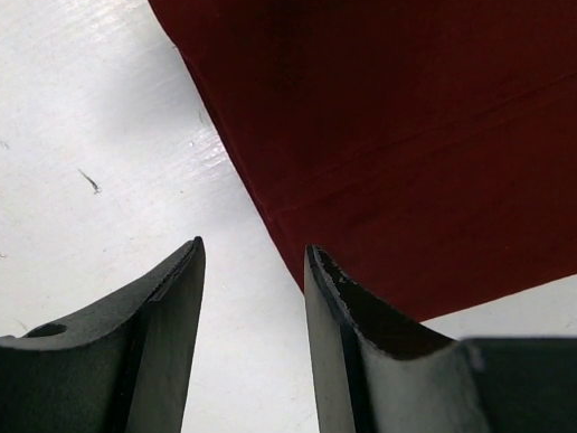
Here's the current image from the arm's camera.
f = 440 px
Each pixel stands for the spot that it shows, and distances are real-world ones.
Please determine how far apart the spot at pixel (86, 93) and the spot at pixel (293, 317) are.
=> 16.6 centimetres.
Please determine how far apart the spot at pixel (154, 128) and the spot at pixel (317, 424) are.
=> 24.8 centimetres.
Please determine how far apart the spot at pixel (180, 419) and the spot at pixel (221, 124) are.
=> 11.8 centimetres.
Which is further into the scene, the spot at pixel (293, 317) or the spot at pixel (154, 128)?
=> The spot at pixel (293, 317).
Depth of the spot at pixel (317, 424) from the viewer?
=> 32.6 centimetres.
